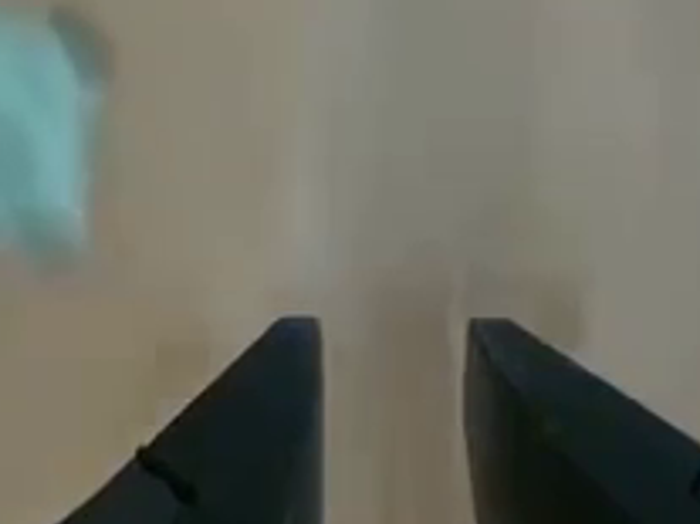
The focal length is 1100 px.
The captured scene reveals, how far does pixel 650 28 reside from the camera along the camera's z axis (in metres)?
0.150

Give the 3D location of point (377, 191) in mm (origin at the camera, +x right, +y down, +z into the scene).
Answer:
(4, -10, 153)

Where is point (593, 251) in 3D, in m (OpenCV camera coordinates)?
(0.033, -0.002, 0.151)

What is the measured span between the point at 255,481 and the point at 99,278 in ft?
0.292

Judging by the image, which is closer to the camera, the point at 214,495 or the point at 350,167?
the point at 214,495

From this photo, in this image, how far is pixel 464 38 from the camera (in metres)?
0.152

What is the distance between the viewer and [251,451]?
0.078m

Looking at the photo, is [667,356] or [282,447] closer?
[282,447]

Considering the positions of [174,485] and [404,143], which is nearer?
[174,485]

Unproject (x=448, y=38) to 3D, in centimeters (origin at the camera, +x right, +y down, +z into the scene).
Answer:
(1.3, -3.1, 15.2)

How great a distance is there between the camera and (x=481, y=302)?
0.152 metres

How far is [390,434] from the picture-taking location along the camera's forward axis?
15.3 cm

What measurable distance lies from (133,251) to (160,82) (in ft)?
0.079

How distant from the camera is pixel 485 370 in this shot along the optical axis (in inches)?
3.97

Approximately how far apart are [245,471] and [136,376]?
8.5 cm

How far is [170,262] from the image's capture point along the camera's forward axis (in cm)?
15.5

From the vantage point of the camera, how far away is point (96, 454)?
15.7 cm

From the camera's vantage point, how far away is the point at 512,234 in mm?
152

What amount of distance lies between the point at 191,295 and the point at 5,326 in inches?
1.08
